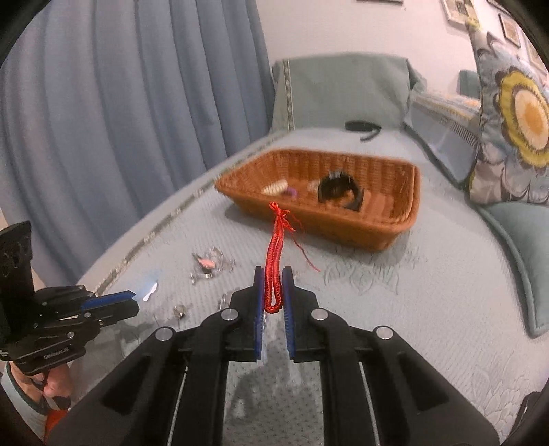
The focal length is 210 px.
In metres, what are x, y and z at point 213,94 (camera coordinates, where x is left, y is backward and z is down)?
(0.256, -0.748, -0.541)

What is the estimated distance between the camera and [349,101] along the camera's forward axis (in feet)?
3.062

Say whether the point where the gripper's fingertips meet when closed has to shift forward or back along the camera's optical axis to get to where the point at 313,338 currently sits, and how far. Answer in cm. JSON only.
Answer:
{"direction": "back", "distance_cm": 5.9}

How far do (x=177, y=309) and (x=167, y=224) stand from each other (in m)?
0.225

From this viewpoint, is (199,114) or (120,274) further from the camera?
(199,114)

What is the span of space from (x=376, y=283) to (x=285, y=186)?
20.5 centimetres

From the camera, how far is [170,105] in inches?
22.77

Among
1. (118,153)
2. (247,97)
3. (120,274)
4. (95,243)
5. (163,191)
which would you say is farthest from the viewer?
(247,97)

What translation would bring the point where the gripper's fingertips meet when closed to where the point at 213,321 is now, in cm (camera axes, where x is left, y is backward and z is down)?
(2.4, 5.7, 0.1)

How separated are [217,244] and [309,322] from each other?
0.806ft

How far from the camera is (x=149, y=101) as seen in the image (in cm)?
53.0

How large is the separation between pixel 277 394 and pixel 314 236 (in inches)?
7.91

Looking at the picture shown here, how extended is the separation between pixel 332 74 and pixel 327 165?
905mm

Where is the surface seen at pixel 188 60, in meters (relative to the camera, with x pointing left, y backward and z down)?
(0.330, -0.579, -0.622)

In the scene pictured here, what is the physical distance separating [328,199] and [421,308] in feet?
0.645

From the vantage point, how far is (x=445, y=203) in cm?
30.2

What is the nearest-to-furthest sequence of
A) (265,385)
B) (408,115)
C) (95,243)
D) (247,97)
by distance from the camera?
(265,385) → (95,243) → (408,115) → (247,97)

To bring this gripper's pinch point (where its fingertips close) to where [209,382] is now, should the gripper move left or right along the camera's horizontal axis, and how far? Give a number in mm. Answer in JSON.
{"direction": "left", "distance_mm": 20}

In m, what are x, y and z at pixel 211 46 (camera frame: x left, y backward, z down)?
(0.267, -0.631, -0.746)

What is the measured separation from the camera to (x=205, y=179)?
57.6 centimetres

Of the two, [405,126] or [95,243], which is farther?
[405,126]

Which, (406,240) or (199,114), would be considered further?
(199,114)

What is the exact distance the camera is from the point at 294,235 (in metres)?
0.288

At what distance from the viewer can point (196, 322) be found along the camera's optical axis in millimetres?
196

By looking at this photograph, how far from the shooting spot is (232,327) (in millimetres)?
72

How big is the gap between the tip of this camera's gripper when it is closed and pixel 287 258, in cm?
12.7

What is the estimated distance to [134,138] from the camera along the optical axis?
48.2cm
